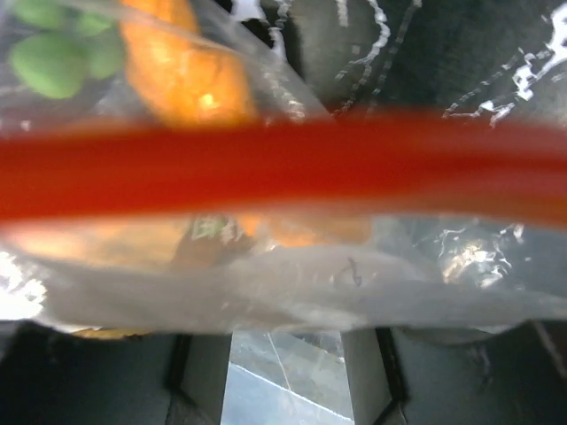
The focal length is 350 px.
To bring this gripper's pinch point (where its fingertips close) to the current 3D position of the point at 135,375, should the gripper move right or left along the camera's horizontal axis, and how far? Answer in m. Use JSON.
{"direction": "left", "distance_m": 0.022}

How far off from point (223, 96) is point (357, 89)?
5.2cm

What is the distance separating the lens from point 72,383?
44 millimetres

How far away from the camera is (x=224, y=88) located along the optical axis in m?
0.117

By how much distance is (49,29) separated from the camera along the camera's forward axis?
11.1cm

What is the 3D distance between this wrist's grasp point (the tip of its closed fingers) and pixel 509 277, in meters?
0.112

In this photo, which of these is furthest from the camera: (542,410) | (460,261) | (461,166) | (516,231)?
(460,261)

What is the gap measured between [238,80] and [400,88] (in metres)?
0.059

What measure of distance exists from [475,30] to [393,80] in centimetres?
2.9

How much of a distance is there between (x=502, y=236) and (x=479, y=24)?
91mm

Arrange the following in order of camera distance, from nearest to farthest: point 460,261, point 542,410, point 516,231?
point 542,410
point 516,231
point 460,261

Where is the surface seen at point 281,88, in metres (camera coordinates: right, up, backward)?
(-0.002, 0.051, -0.137)

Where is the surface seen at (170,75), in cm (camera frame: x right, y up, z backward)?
(-3.9, 4.7, -11.5)

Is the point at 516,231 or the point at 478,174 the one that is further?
the point at 516,231

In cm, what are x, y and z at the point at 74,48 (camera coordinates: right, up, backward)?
(-7.0, 5.5, -11.3)

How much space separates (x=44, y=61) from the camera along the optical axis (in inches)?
4.32

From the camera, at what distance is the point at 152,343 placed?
6.2 cm

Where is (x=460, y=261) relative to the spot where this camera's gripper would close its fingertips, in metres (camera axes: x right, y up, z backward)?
(0.088, -0.003, -0.022)

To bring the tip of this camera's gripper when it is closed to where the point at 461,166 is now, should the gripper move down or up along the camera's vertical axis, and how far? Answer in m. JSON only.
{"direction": "up", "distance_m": 0.034}

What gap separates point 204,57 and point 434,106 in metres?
0.084

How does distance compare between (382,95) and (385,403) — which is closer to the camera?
(385,403)

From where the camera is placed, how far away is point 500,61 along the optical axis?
0.110m

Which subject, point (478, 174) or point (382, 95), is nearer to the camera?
point (478, 174)

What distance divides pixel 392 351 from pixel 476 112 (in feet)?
0.315

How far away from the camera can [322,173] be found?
9.6 cm

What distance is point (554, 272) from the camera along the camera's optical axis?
155mm

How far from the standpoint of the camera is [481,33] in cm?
10.7
